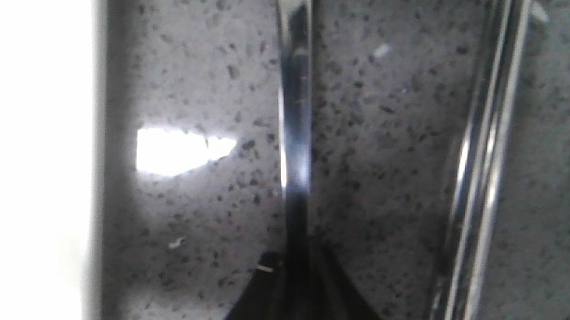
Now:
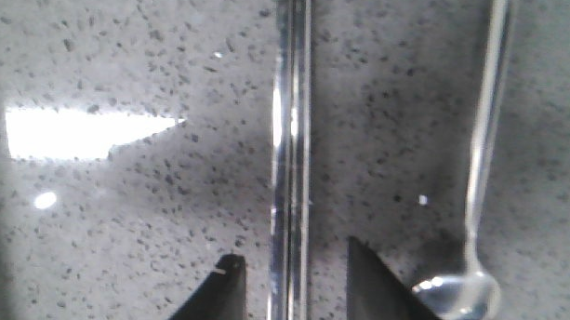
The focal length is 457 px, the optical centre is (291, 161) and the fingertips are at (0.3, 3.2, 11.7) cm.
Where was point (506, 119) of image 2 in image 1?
out of view
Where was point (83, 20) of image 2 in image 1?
[253, 45]
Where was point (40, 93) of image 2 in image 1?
[192, 123]
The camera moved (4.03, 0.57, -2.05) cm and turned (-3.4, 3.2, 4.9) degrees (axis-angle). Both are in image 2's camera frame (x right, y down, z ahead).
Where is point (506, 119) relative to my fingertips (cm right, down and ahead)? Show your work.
Same point in image 1: out of view, so can't triangulate
Depth by eye ≈ 15.0 cm
Right of the camera = (x − centre x) × depth ÷ focal length = (506 − 291) × 15.0 ÷ 457 = 7.1 cm
Down from the camera = (y − centre y) × depth ÷ focal length = (119 − 161) × 15.0 ÷ 457 = -1.4 cm
Offset = (right, down, depth) − fingertips = (7.1, -1.4, 15.0) − (0.3, 3.2, 11.7) = (6.8, -4.6, 3.3) cm
Between the fingers? no
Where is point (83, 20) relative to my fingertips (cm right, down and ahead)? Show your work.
Same point in image 1: (253, 45)
Lens distortion: small
Without the rotation = (253, 45) rotated by (3.4, -3.2, -4.9) degrees = (215, 20)
Disparity in x = 215 − 83 = 132 px
Pixels from centre = 215 − 291 = -76 px
Depth = (focal length × move right − pixels from centre × move ahead) ÷ disparity = (457 × 4.03 − (-76) × (-2.05)) ÷ 132 = (1841.71 − 155.8) ÷ 132 = 1685.91 ÷ 132 = 12.8 cm
Right of the camera = (x − centre x) × depth ÷ focal length = (83 − 291) × 12.8 ÷ 457 = -5.8 cm
Down from the camera = (y − centre y) × depth ÷ focal length = (20 − 161) × 12.8 ÷ 457 = -3.9 cm
Offset = (right, down, depth) − fingertips = (-5.8, -3.9, 12.8) − (0.3, 3.2, 11.7) = (-6.1, -7.1, 1.1) cm
Between the fingers? no
